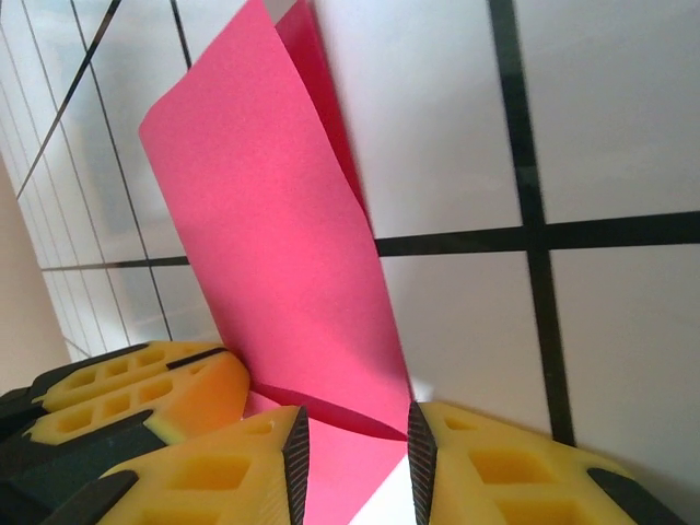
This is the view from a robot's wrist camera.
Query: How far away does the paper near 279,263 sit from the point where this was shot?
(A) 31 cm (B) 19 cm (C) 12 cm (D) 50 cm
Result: C
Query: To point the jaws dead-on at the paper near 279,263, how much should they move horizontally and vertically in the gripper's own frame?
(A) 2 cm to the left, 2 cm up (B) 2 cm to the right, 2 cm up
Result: A
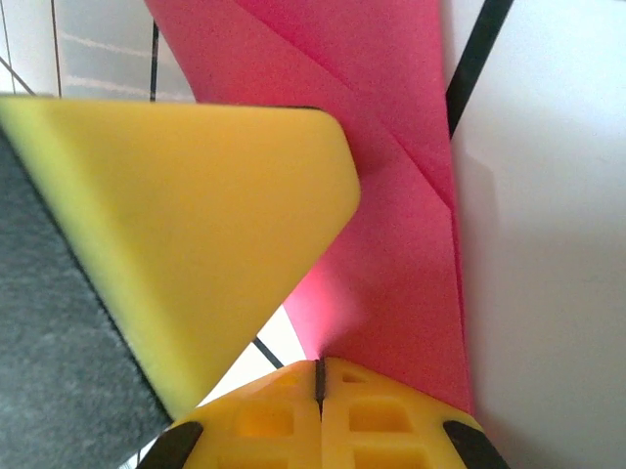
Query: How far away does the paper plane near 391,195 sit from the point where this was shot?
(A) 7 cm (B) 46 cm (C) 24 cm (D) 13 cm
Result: A
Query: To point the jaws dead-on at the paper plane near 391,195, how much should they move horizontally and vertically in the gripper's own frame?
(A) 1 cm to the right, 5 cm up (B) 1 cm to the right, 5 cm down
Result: A
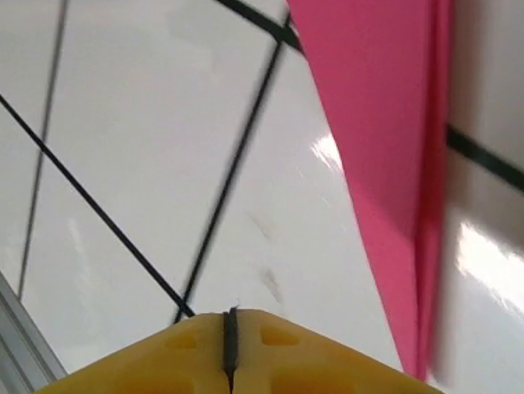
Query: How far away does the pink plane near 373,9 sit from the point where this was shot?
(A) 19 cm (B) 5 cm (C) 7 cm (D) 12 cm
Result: D
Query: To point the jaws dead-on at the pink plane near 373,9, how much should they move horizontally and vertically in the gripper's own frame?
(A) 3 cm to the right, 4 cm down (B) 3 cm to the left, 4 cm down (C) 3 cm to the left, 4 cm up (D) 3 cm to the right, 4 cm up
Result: D
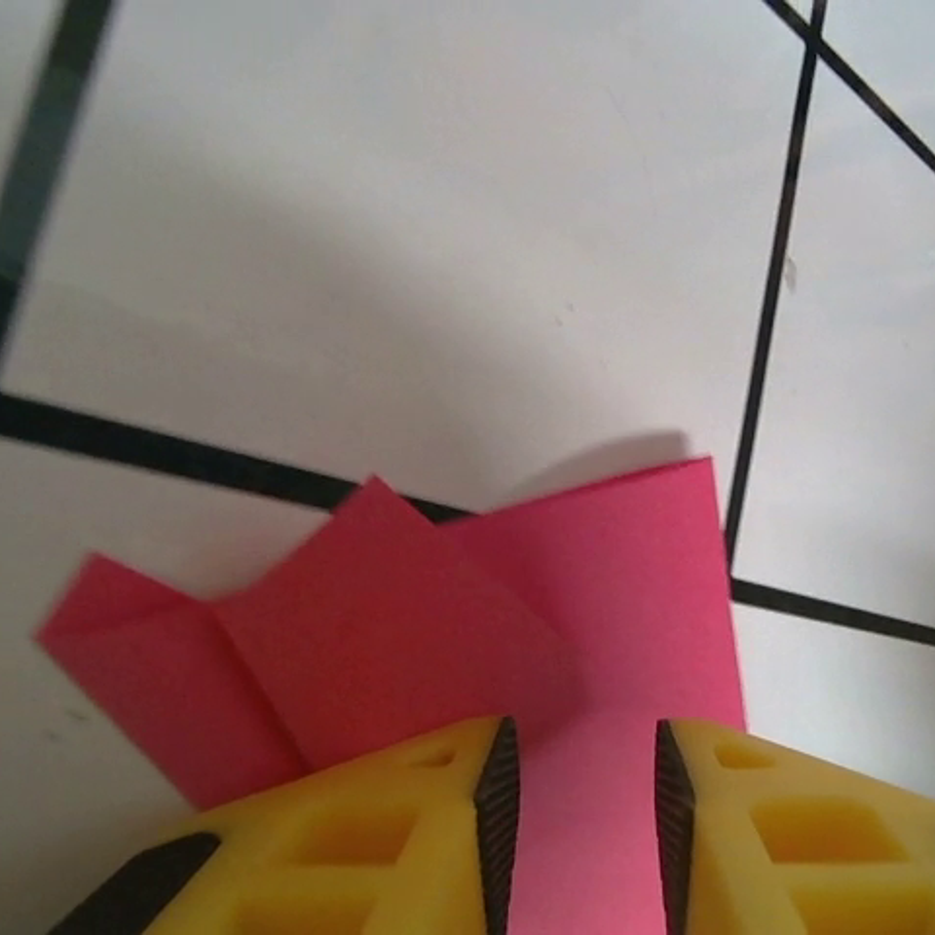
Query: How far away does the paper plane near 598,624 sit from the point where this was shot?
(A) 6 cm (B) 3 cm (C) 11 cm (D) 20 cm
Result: C
